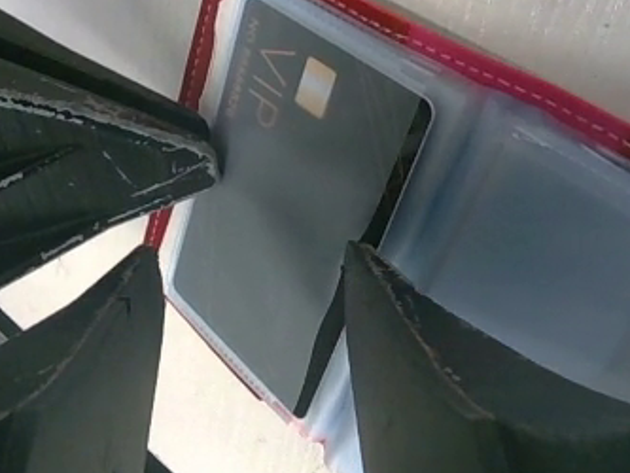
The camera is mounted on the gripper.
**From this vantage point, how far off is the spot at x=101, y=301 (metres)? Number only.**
0.108

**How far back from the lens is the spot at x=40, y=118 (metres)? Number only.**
0.146

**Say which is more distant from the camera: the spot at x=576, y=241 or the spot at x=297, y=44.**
spot at x=297, y=44

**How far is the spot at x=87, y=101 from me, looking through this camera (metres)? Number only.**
0.151

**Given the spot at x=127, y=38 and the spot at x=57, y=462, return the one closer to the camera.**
spot at x=57, y=462

